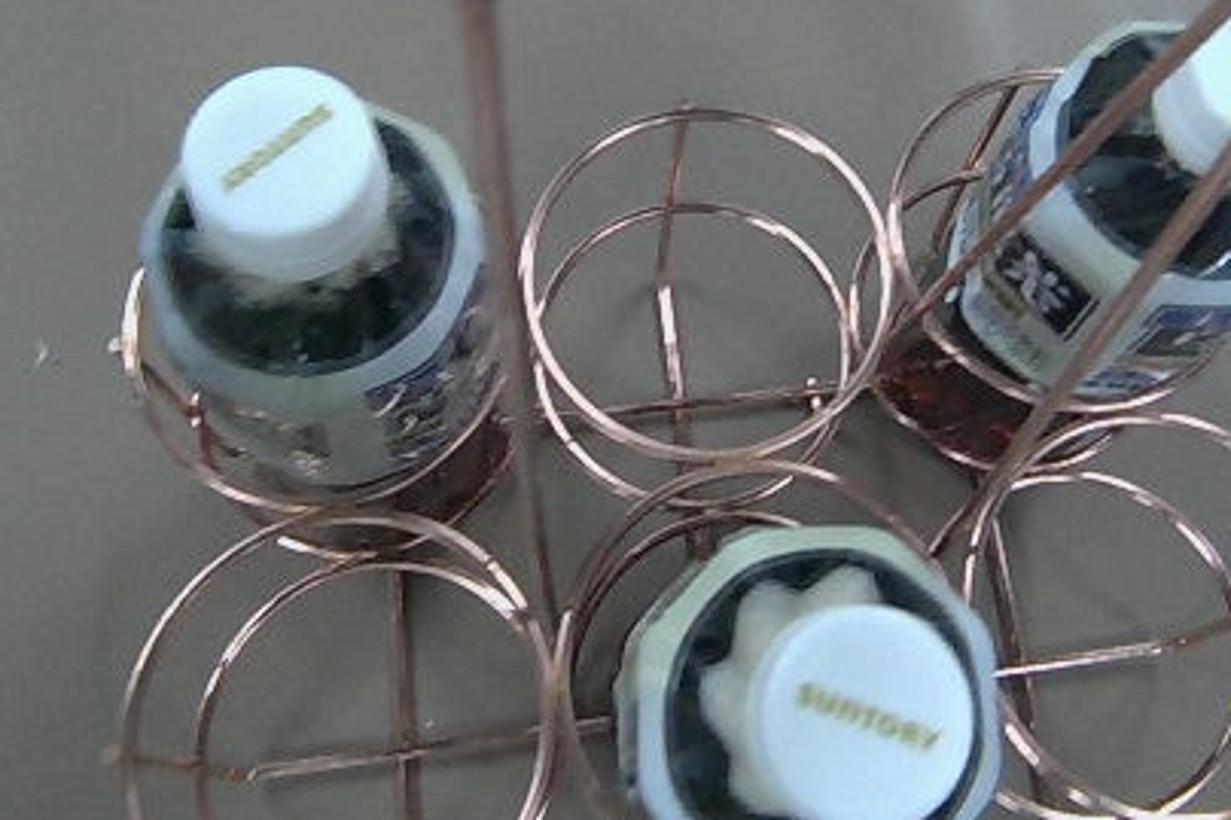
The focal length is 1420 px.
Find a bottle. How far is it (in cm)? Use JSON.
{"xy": [312, 242], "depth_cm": 22.6}
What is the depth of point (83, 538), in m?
0.407
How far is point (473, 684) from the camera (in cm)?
39.7
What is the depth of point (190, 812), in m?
0.381
